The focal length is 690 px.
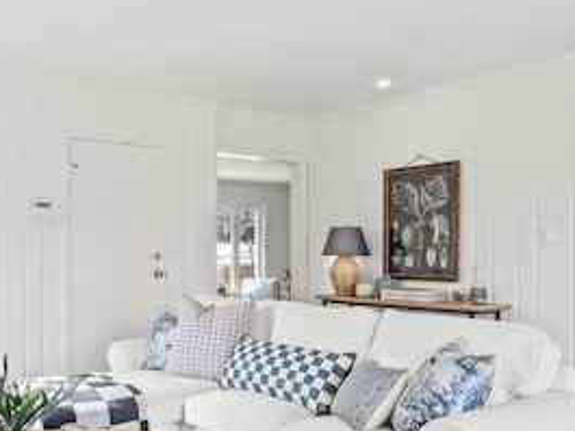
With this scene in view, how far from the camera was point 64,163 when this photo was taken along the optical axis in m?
4.67

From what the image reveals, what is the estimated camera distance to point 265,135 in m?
6.08

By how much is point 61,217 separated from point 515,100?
3204 mm

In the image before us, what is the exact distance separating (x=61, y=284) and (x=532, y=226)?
126 inches

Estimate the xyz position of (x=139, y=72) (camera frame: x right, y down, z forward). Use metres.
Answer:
(-1.01, -0.97, 4.61)

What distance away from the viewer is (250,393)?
129 inches

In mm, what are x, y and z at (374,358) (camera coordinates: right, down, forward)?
(372, 640, 3104)

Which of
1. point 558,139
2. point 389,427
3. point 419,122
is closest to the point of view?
point 389,427

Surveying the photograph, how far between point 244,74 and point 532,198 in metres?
2.09

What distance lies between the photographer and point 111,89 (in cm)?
496

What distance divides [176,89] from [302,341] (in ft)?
8.03

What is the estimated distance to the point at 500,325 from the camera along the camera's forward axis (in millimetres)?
2896

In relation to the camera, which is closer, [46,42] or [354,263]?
[46,42]

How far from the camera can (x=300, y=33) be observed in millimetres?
3936

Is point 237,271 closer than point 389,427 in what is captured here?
No

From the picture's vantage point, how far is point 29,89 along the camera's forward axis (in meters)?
4.55

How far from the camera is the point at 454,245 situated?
17.1 feet

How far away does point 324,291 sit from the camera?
6127mm

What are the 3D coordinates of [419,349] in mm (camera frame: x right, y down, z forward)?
(548, 576, 2996)

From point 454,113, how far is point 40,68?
2.98 meters

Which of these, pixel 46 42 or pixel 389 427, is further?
pixel 46 42

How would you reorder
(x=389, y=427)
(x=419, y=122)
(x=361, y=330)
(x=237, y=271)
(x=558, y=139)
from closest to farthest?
1. (x=389, y=427)
2. (x=361, y=330)
3. (x=558, y=139)
4. (x=419, y=122)
5. (x=237, y=271)

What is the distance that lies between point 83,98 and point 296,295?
265 centimetres
